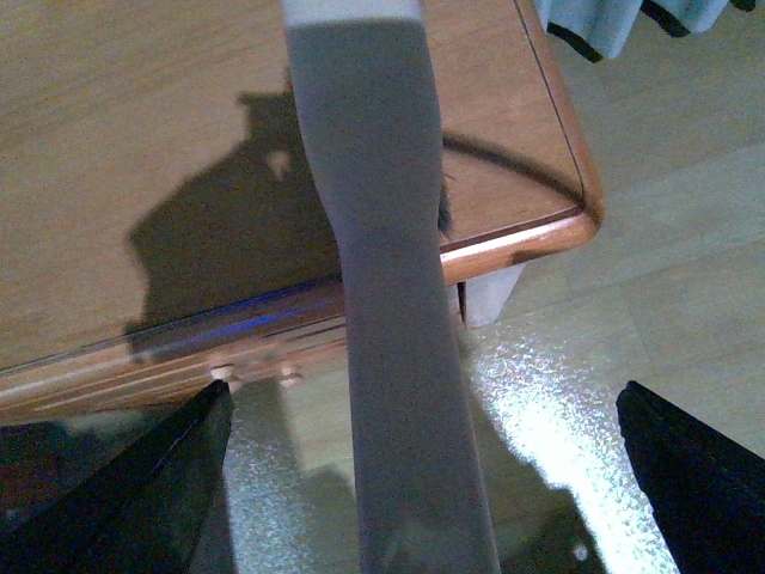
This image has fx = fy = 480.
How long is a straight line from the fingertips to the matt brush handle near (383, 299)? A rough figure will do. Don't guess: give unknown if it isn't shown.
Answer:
about 1 inch
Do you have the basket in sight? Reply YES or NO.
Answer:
NO
